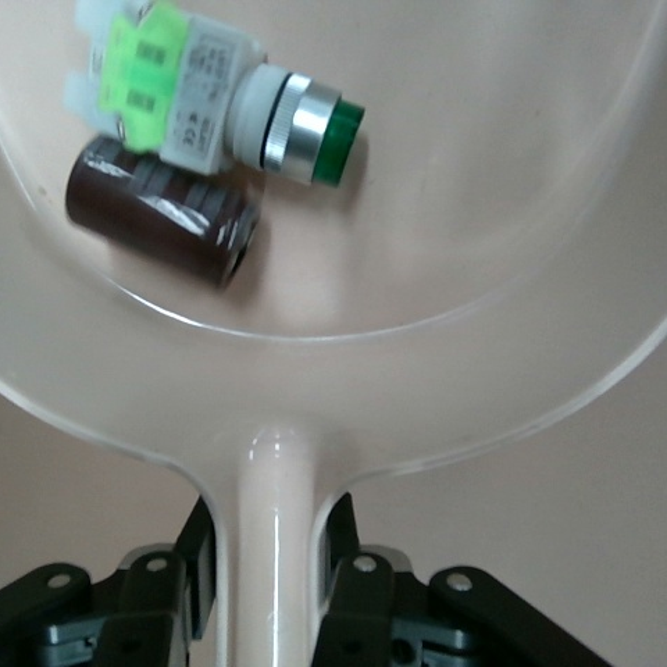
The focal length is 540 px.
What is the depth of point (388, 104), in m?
0.178
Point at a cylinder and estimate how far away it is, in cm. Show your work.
Pixel: (164, 214)
Endpoints: (71, 173), (247, 247)
Span in pixels = sqrt((247 - 71)^2 + (247 - 173)^2) = 191 px
Physical span ≈ 6.0 cm
Distance = focal length * physical span / span in pixels = 540 * 6.0 / 191 = 17.0 cm
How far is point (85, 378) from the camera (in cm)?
15.7
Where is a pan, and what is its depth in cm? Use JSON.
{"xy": [484, 210], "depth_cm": 18.1}
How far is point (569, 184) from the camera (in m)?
0.168
